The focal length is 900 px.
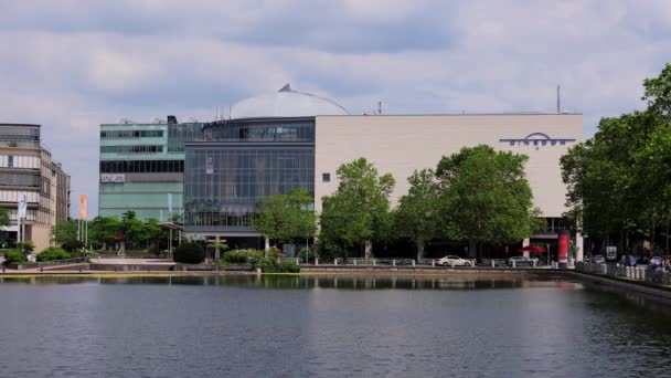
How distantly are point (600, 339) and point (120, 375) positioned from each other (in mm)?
20783

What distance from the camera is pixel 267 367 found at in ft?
102

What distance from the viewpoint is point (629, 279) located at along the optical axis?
78.5 m

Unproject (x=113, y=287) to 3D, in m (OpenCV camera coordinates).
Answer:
(-17.82, 7.92, 71.81)

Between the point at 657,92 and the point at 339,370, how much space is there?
47.1m

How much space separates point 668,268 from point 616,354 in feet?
150

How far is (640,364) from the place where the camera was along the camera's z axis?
31.8 m

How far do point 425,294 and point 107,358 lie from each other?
1529 inches

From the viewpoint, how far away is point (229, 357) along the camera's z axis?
109 ft

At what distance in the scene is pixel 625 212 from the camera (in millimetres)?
79000

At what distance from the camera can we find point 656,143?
200ft

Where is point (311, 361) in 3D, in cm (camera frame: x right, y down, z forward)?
(-85, 622, 3228)

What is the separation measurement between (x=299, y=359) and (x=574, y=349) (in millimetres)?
11228

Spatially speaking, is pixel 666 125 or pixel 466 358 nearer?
pixel 466 358

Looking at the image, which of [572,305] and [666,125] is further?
[666,125]

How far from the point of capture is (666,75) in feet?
219

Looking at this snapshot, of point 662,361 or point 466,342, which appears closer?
point 662,361

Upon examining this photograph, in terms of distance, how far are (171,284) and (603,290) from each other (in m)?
37.0

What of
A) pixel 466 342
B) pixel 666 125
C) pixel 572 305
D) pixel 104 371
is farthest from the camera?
pixel 666 125

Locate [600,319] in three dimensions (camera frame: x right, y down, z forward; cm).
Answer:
(1400, 690, 4728)

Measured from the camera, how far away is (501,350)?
116 feet

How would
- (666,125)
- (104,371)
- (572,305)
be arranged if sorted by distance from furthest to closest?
(666,125), (572,305), (104,371)

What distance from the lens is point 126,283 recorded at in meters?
78.9
